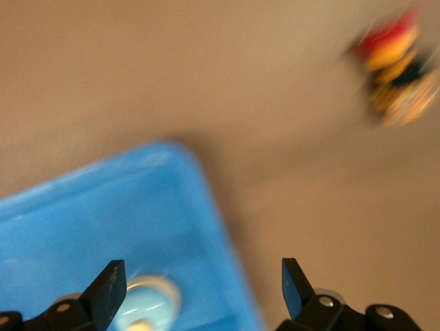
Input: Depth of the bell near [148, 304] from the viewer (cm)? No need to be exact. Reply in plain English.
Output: 27 centimetres or so.
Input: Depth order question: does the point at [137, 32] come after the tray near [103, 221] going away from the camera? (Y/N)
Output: N
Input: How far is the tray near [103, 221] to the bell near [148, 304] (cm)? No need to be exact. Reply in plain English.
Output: It's about 10 centimetres.
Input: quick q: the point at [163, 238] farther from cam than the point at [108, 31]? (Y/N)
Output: Y
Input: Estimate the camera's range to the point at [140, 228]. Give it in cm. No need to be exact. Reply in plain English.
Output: Looks like 27 centimetres.
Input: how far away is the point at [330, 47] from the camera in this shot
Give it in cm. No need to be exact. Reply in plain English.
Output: Roughly 23 centimetres.
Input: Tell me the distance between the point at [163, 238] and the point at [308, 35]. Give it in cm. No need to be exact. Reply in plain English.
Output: Approximately 24 centimetres.
